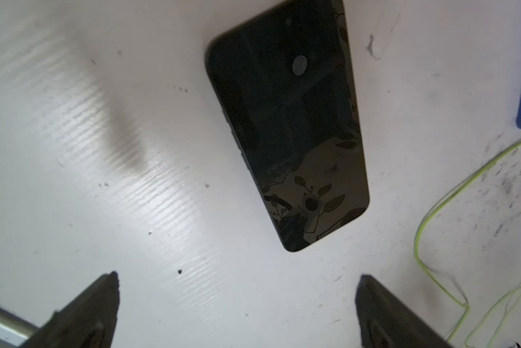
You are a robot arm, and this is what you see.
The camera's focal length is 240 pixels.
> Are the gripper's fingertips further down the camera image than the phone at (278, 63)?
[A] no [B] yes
B
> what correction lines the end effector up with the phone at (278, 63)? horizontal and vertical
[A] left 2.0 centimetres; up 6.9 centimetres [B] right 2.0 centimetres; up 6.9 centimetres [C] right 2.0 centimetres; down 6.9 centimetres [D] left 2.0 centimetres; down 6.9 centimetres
B
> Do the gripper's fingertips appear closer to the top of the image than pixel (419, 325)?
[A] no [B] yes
B
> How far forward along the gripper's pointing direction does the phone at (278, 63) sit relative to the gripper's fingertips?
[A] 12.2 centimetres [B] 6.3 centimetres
B
